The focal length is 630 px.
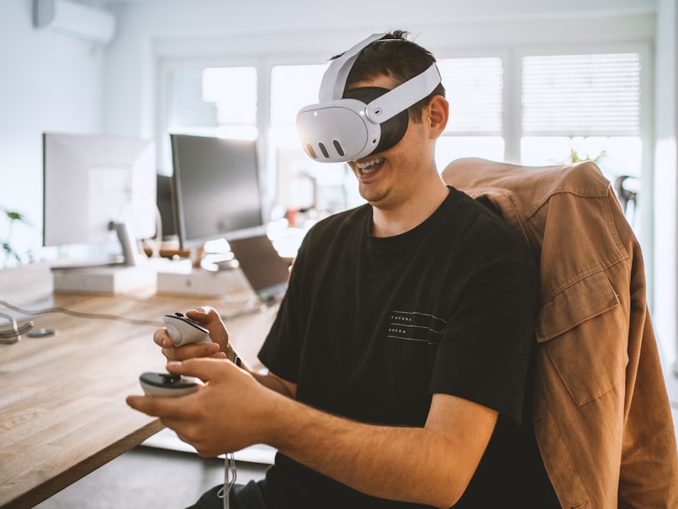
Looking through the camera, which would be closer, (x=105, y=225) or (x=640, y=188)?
(x=105, y=225)

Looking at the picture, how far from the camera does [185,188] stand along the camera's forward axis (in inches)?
87.5

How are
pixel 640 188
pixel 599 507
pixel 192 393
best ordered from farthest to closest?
pixel 640 188 > pixel 599 507 > pixel 192 393

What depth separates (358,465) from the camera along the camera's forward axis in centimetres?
85

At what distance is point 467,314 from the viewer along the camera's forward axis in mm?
974

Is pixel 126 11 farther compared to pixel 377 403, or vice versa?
pixel 126 11

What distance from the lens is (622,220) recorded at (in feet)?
3.31

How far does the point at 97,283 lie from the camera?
2.53 meters

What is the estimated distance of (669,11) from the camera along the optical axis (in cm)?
446

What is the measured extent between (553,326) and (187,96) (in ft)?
22.5

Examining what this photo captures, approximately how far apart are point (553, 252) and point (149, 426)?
0.79 metres

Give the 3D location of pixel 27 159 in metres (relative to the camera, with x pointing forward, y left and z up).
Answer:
(6.14, 3.00, 0.92)

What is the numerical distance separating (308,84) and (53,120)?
2647 millimetres

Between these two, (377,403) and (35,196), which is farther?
(35,196)

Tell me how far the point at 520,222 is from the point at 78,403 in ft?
3.09

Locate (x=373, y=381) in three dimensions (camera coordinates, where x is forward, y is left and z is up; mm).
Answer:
(1096, -60, -221)

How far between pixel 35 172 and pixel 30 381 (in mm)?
5485

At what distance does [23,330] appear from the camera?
6.19 ft

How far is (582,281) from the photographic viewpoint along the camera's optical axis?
3.20 ft

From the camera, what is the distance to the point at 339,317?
1.19 metres

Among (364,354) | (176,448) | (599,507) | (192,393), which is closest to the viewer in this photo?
(192,393)

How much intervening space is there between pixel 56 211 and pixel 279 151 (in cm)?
187

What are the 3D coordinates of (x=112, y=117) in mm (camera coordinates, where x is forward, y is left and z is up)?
(7094, 2519, 1519)
